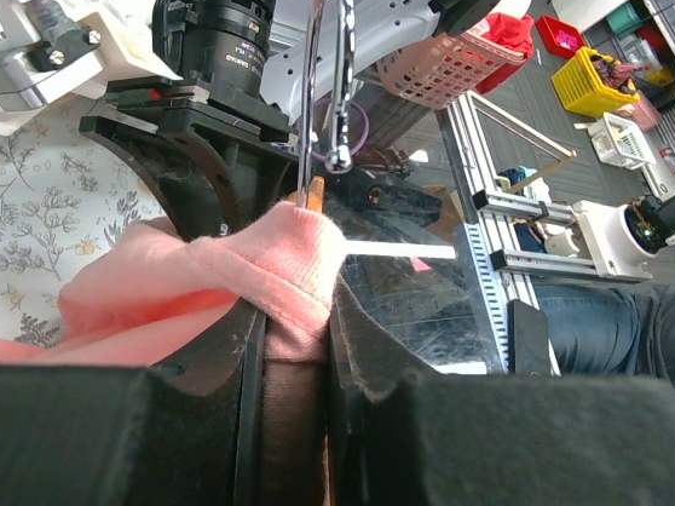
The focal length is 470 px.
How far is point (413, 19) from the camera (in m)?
0.458
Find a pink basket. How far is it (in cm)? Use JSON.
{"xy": [432, 70], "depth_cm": 76.3}
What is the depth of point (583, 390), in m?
0.034
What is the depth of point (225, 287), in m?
0.123
